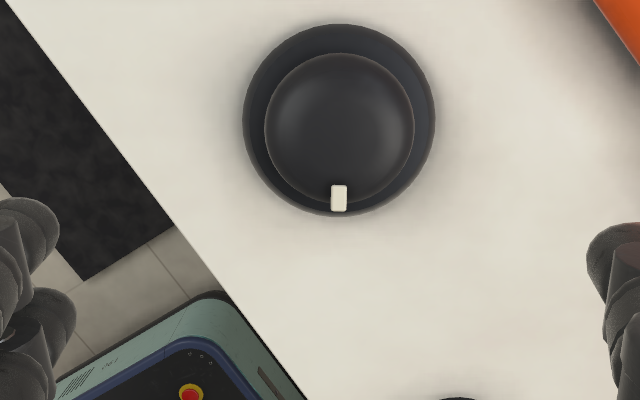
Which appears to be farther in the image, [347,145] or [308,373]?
[308,373]

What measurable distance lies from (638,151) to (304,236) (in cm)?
20.5

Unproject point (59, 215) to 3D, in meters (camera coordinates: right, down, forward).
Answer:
(-0.591, 0.035, 1.113)

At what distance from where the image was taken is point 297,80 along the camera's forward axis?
0.791 ft

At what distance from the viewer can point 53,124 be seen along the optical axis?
1.05 metres

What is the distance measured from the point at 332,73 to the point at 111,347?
1.10m

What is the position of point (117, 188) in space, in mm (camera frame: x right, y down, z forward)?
(-451, -26, 1093)

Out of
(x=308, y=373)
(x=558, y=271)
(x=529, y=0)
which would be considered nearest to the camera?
(x=529, y=0)

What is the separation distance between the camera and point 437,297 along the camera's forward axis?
319mm

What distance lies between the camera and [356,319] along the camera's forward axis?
12.79 inches

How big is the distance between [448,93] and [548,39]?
0.06m

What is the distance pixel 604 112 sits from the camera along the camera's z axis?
0.929 ft

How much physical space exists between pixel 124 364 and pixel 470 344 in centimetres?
86.2

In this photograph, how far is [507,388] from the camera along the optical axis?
339 mm

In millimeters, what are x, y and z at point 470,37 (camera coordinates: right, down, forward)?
(83, -90, 272)

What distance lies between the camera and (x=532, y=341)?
12.91 inches

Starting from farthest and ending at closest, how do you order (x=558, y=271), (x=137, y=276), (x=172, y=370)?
1. (x=137, y=276)
2. (x=172, y=370)
3. (x=558, y=271)

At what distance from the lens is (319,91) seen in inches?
9.36

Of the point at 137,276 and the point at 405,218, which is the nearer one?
the point at 405,218

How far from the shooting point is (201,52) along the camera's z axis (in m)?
0.28

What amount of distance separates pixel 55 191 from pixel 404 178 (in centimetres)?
103.6

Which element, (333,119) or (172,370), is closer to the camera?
(333,119)

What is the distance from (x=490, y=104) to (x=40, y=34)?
0.845ft
